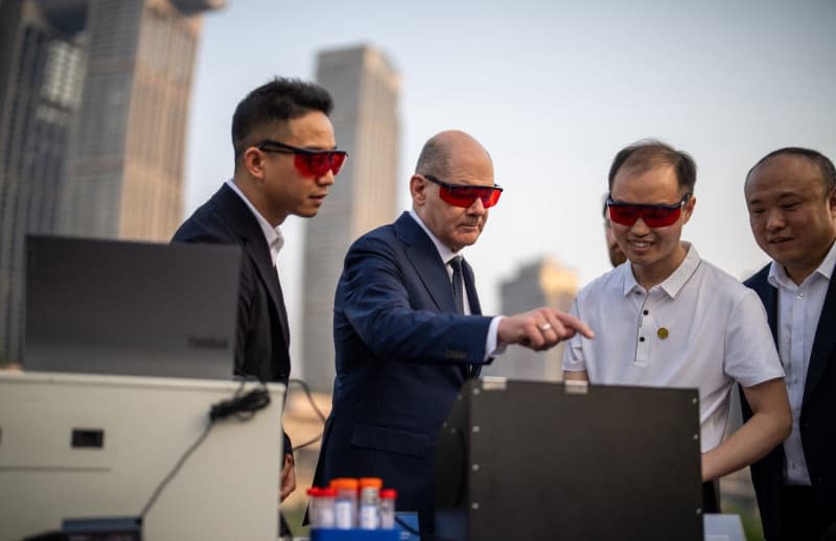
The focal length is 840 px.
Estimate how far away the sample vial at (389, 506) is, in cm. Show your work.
Edge pixels: (388, 488), (387, 529)
True size ≈ 11.8 cm
Size in the image = √((388 - 387)² + (529 - 488)²) = 41 px
Distance from the camera = focal length · true size / size in the image = 840 · 11.8 / 41 = 241.8 cm
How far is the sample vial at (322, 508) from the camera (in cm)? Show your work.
Edge pixels: (323, 488), (322, 528)
True size ≈ 11.5 cm
Size in the image = √((323 - 322)² + (528 - 488)²) = 40 px
Distance from the camera = focal length · true size / size in the image = 840 · 11.5 / 40 = 241.5 cm
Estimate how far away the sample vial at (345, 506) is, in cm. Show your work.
Edge pixels: (344, 478), (344, 529)
True size ≈ 14.5 cm
Size in the image = 529 - 478 = 51 px
Distance from the camera = focal length · true size / size in the image = 840 · 14.5 / 51 = 238.8 cm
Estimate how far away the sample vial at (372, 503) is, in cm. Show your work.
Edge pixels: (371, 477), (370, 529)
True size ≈ 14.8 cm
Size in the image = √((371 - 370)² + (529 - 477)²) = 52 px
Distance from the camera = focal length · true size / size in the image = 840 · 14.8 / 52 = 239.1 cm
